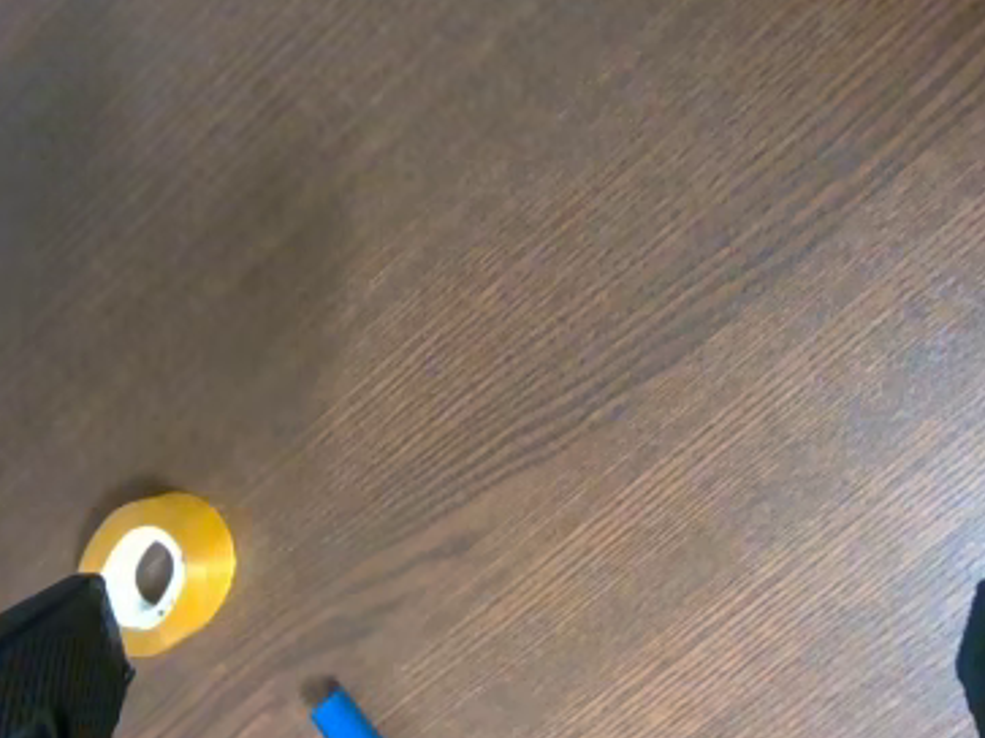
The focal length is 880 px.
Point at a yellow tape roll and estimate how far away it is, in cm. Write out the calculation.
Location: (172, 519)
Edges: (129, 506), (199, 629)
Apparent size = √((199 − 129)² + (629 − 506)²) = 142 px
True size ≈ 5.2 cm
Depth = focal length × true size ÷ apparent size = 880 × 5.2 ÷ 142 = 32.2 cm
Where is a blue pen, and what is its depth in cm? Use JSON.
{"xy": [343, 723], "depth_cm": 31.1}
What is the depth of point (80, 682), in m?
0.09
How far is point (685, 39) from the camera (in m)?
0.31
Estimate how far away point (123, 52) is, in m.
0.35
